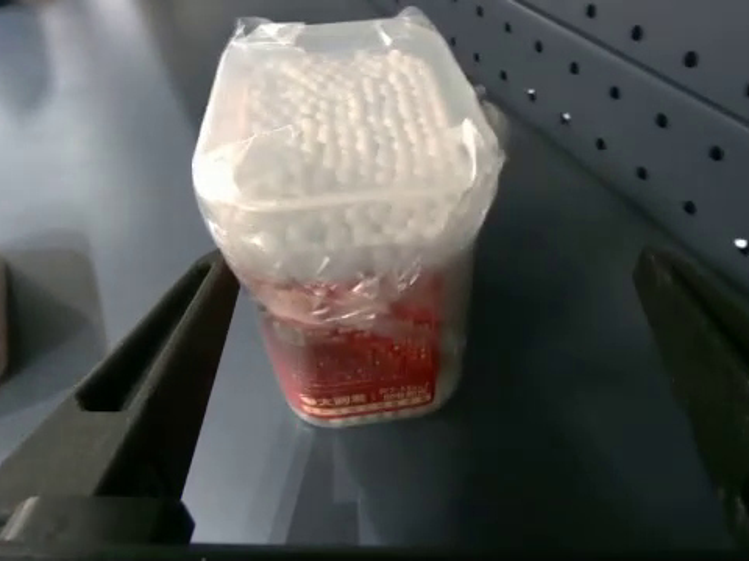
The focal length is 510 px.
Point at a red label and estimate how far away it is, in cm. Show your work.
Location: (354, 371)
Opposite edges: (277, 372), (439, 339)
Apparent size = √((439 - 277)² + (372 - 339)²) = 165 px
True size ≈ 4.4 cm
Depth = focal length × true size / apparent size = 510 × 4.4 / 165 = 13.6 cm
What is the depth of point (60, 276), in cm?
19.4
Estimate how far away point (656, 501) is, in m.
0.135
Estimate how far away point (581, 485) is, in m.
0.139
